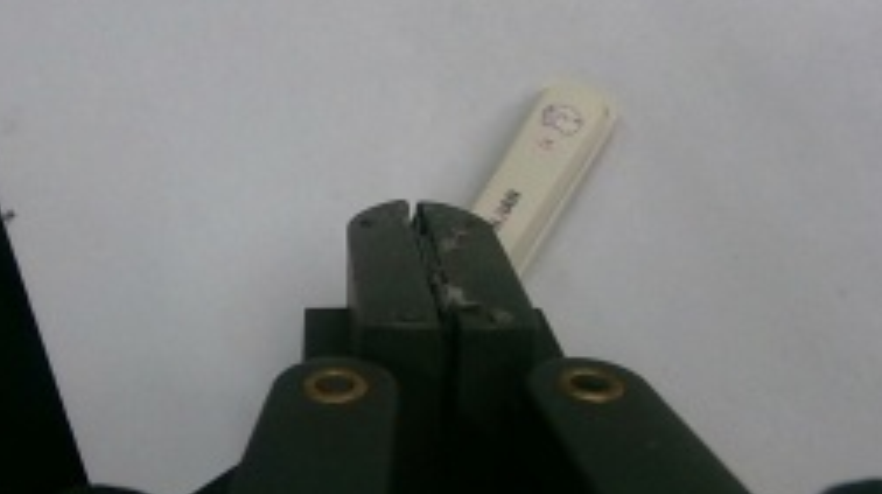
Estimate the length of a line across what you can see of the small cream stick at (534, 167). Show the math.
Actual size: about 1.4 cm
Endpoints: (508, 151), (573, 192)
Size in the image = sqrt((573 - 508)^2 + (192 - 151)^2) = 77 px
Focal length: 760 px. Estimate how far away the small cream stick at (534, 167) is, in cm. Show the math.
Distance from the camera = focal length * actual size / size in the image = 760 * 1.4 / 77 = 13.8 cm
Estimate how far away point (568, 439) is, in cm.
6.7
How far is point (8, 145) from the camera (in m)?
0.14
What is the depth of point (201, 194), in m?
0.14
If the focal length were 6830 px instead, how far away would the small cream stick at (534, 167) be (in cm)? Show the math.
Distance from the camera = focal length * actual size / size in the image = 6830 * 1.4 / 77 = 124.2 cm
